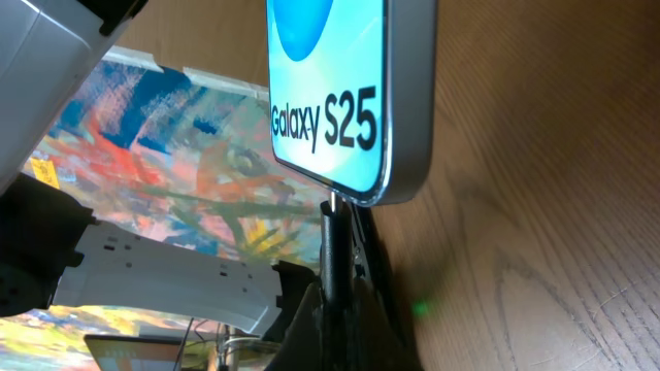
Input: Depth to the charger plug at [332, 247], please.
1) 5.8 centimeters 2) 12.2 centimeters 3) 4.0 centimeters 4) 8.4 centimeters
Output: 4)
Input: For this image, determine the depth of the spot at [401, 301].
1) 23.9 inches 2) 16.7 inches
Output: 2)
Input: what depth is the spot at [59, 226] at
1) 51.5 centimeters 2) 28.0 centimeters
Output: 2)
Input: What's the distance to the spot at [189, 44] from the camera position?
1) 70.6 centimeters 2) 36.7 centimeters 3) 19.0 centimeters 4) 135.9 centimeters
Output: 1)
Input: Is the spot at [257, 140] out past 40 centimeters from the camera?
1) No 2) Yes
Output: 2)
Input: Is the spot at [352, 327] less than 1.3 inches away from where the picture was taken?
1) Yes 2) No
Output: 2)
